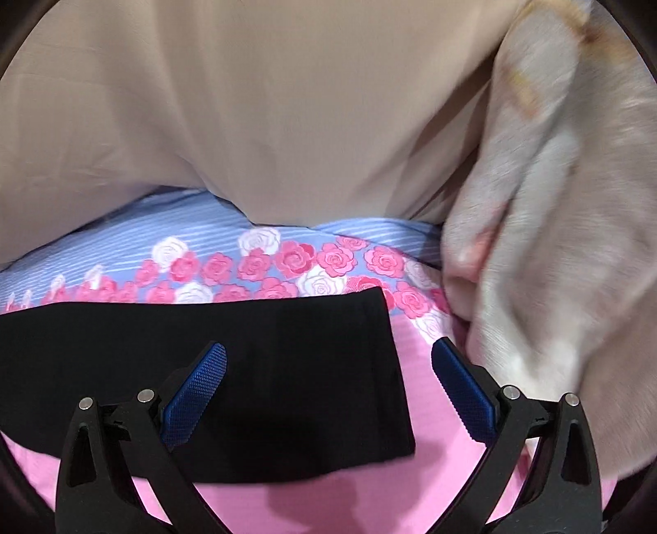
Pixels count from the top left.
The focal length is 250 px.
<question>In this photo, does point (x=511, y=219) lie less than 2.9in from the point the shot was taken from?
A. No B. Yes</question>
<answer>A</answer>
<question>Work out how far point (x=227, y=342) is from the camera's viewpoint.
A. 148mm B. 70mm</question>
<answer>A</answer>
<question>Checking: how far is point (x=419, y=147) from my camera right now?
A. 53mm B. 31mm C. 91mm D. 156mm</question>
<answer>D</answer>
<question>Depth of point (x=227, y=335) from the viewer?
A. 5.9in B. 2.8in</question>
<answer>A</answer>
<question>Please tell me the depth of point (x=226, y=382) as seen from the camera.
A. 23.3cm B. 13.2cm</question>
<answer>B</answer>
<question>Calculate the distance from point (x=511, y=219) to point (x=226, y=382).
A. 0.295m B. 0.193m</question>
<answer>B</answer>
